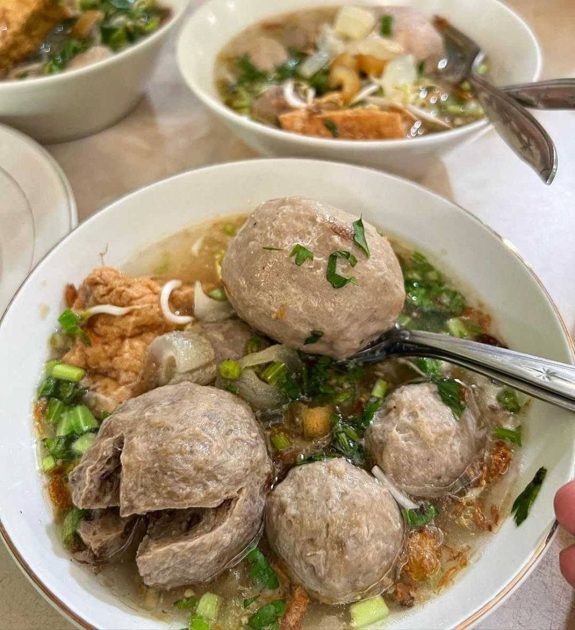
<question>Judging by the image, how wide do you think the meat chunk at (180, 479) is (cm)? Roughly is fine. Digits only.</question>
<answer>7</answer>
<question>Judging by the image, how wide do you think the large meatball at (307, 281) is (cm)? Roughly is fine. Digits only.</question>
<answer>5</answer>
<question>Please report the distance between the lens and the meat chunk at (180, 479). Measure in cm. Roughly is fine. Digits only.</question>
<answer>27</answer>
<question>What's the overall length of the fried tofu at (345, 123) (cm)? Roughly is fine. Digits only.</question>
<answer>6</answer>
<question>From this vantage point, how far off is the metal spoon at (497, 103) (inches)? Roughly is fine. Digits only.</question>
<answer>15</answer>
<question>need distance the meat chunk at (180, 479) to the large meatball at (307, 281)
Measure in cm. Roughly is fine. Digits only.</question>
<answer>8</answer>
